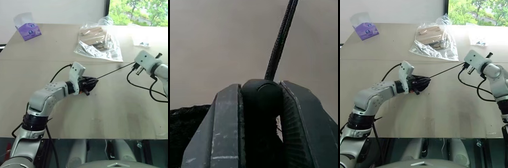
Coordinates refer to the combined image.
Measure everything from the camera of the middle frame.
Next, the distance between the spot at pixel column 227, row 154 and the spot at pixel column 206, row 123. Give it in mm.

14 mm

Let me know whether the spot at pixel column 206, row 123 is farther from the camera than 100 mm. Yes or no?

no

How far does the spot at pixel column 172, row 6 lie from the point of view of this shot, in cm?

20.0 cm

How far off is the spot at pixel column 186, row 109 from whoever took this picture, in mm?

101 mm

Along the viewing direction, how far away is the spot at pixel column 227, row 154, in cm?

6.1 cm

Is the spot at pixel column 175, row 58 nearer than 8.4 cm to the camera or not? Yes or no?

no

